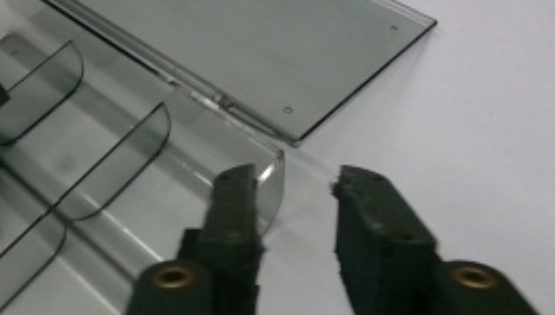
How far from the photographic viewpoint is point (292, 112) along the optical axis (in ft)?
0.713

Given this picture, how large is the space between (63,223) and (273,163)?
9.2cm

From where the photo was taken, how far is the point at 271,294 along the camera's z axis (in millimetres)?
175

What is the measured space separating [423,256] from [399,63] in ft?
0.568

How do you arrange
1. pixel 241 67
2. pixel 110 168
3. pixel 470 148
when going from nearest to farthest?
1. pixel 110 168
2. pixel 470 148
3. pixel 241 67

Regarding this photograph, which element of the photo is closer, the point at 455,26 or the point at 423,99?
the point at 423,99

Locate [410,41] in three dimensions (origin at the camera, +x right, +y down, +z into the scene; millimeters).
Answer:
(66, -58, 237)

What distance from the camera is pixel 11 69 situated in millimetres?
234

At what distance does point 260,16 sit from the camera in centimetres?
24.9

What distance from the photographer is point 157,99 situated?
196mm

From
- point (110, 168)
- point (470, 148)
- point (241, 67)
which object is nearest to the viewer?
point (110, 168)

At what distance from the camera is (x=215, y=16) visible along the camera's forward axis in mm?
250

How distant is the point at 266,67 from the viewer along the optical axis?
0.232 m

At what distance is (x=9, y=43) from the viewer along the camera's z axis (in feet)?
0.798

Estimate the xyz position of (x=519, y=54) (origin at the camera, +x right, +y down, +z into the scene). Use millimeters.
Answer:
(116, -49, 231)

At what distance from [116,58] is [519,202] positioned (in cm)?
17.4

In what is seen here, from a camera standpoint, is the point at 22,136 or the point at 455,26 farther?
the point at 455,26

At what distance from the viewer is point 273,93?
223 millimetres

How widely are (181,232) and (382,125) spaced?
0.101 m

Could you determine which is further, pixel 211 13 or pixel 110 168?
pixel 211 13

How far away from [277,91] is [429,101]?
0.071 metres

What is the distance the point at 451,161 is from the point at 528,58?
7.2cm

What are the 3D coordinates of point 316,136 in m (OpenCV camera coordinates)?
(0.017, -0.009, 0.211)
